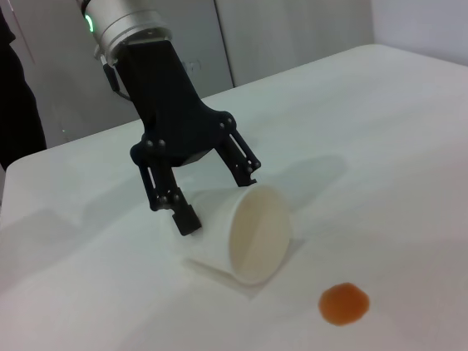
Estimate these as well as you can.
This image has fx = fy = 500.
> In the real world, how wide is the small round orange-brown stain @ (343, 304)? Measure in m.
roughly 0.03 m
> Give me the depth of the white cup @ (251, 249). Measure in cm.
roughly 38 cm
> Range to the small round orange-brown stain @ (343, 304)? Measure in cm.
roughly 34 cm
